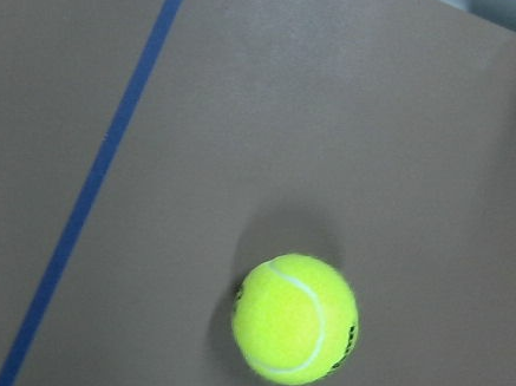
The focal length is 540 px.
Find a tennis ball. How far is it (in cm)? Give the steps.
Pixel: (295, 308)
Opposite edges: (267, 262), (323, 375)
Apparent size = sqrt((323 - 267)^2 + (375 - 262)^2) = 126 px
Actual size: about 6.6 cm
Distance = focal length * actual size / apparent size = 540 * 6.6 / 126 = 28.3 cm
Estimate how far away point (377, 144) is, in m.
0.362
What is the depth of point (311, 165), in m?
0.357
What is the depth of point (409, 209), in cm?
36.0
